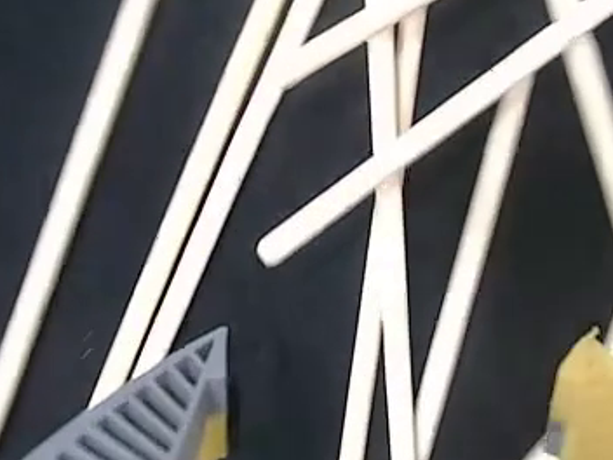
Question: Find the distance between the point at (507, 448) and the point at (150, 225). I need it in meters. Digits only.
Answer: 0.101

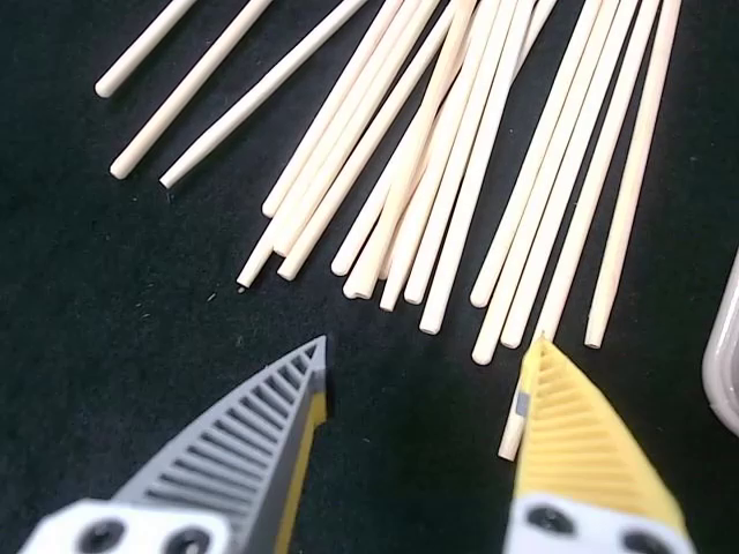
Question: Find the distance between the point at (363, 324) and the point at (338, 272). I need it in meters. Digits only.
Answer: 0.019

